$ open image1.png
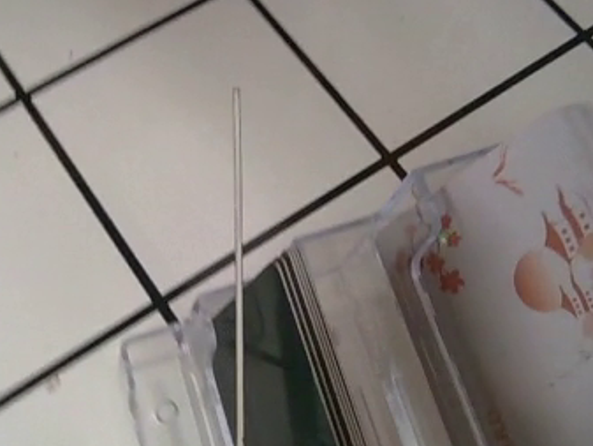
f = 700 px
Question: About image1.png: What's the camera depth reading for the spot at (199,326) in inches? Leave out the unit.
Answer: 9.1

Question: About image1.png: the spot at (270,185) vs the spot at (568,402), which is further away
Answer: spot at (270,185)

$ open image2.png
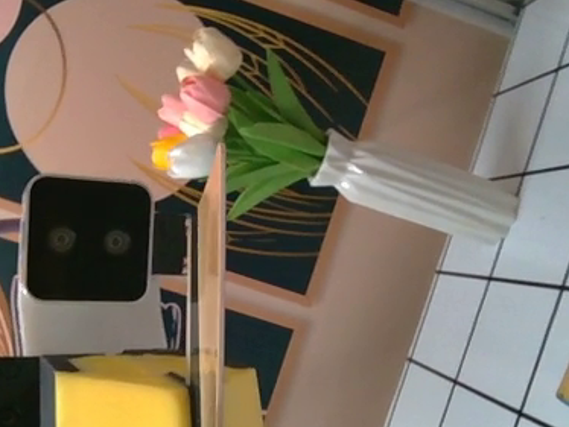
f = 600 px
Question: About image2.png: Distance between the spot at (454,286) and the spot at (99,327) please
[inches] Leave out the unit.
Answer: 19.5

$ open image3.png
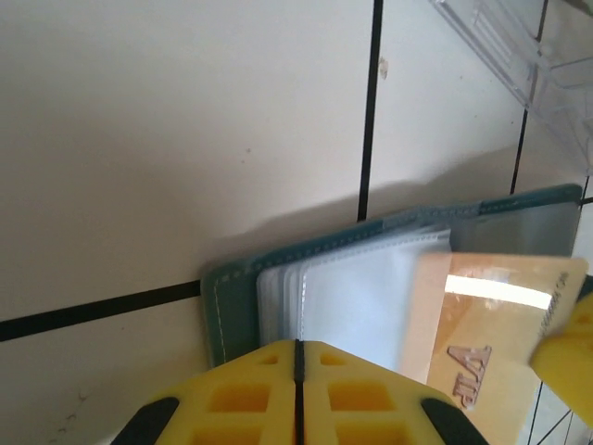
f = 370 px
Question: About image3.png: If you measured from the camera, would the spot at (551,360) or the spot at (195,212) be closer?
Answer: spot at (195,212)

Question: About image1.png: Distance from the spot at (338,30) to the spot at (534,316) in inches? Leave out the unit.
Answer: 6.9

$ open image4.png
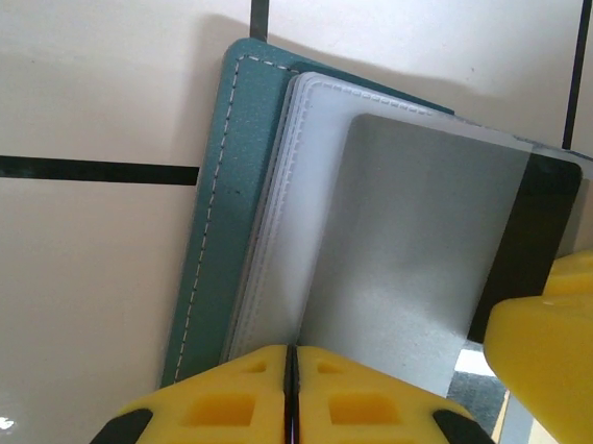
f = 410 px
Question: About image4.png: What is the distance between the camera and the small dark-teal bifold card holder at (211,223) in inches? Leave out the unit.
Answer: 3.3

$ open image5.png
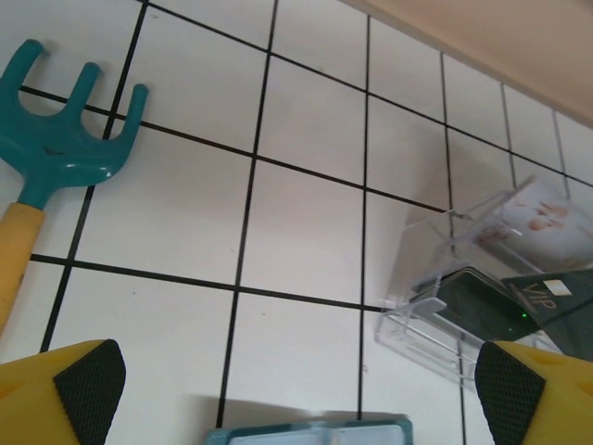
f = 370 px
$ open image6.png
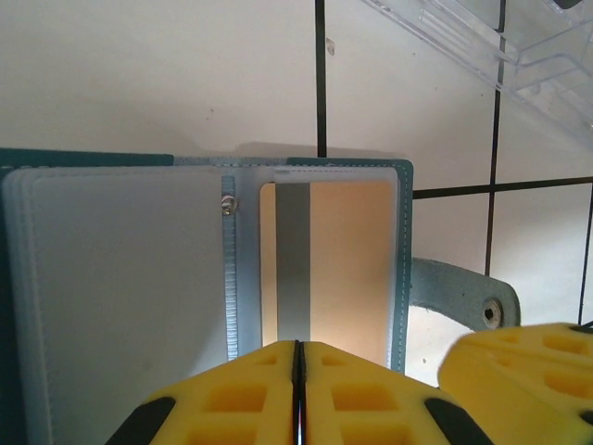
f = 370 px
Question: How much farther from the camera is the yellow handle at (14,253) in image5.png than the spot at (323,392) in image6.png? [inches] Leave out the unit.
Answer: 4.5

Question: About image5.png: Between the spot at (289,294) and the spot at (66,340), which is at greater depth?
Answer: spot at (289,294)

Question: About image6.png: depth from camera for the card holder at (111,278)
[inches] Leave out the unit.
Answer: 2.8

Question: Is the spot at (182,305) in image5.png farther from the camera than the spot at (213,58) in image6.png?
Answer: Yep.

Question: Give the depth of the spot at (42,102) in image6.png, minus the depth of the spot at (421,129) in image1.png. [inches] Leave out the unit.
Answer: -6.9

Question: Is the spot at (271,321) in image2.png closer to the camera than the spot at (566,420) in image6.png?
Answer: Nope.

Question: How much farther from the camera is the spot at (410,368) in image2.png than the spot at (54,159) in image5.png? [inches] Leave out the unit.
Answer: 18.1

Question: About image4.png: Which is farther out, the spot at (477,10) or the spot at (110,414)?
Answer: spot at (477,10)

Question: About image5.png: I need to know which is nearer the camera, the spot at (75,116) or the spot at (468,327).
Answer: spot at (75,116)

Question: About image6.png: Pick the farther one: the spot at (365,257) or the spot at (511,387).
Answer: spot at (365,257)

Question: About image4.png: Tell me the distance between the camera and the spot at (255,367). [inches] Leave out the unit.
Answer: 3.2

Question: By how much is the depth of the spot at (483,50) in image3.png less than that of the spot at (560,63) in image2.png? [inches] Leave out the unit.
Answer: 18.3

